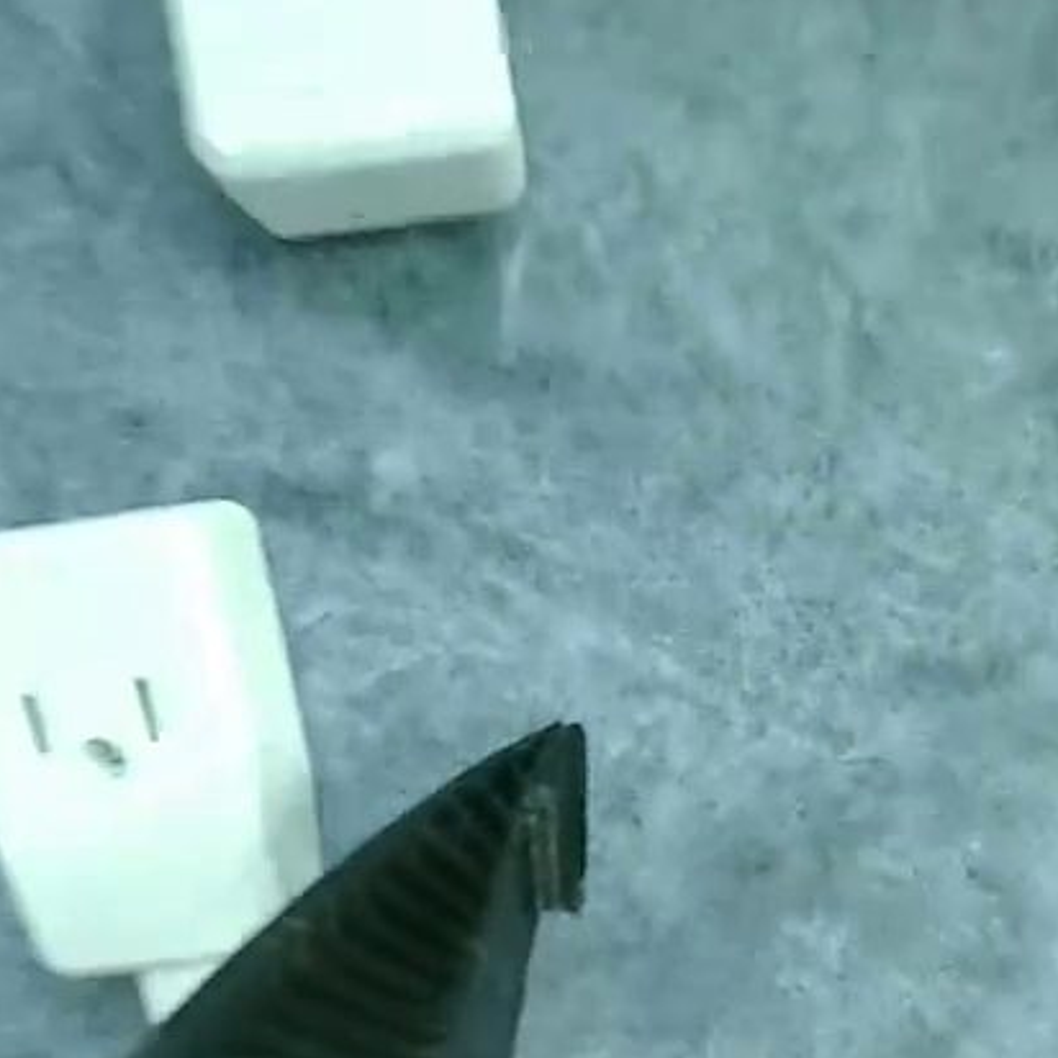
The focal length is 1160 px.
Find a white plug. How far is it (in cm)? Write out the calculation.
Location: (340, 60)
Edge pixels: (181, 93), (503, 45)
Size in pixels = √((503 − 181)² + (93 − 45)²) = 326 px
Actual size ≈ 2.9 cm
Distance from the camera = focal length × actual size / size in pixels = 1160 × 2.9 / 326 = 10.3 cm
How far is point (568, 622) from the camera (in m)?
0.14
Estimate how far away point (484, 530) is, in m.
0.13
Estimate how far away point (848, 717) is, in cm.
13.8
